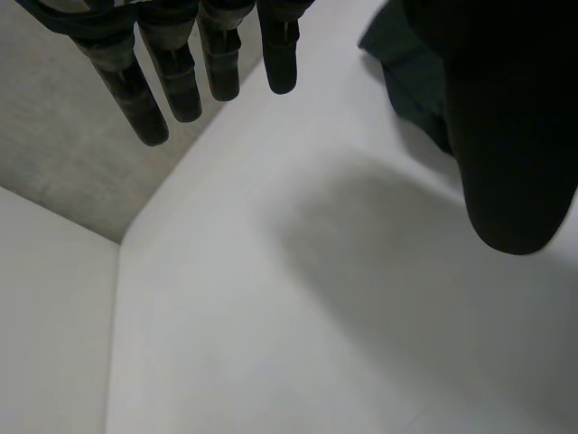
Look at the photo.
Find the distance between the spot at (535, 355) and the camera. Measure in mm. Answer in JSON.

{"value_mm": 125}

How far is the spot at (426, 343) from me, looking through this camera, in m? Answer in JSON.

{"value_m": 0.153}

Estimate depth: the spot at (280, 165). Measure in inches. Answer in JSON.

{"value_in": 13.2}

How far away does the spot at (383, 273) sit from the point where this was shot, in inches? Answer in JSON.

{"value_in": 7.4}

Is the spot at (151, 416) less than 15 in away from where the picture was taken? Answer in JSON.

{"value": true}

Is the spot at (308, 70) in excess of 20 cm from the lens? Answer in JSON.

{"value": true}

